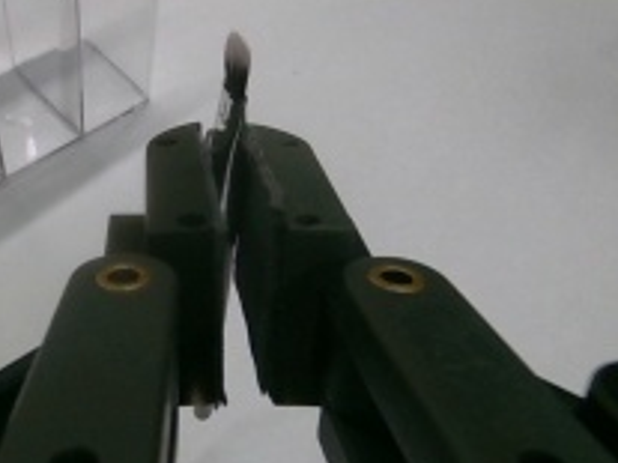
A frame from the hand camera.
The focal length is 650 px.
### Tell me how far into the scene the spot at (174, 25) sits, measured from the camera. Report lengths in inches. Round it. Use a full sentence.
The z-distance from the camera to the spot at (174, 25) is 14 in.

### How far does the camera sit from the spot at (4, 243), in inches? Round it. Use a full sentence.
The range from the camera to the spot at (4, 243) is 10 in.

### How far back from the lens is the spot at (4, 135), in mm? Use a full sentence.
The depth of the spot at (4, 135) is 242 mm.

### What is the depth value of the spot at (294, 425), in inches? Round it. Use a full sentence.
Measured from the camera, the spot at (294, 425) is 9 in away.

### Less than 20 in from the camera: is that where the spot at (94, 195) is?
yes

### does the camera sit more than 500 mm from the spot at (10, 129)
no

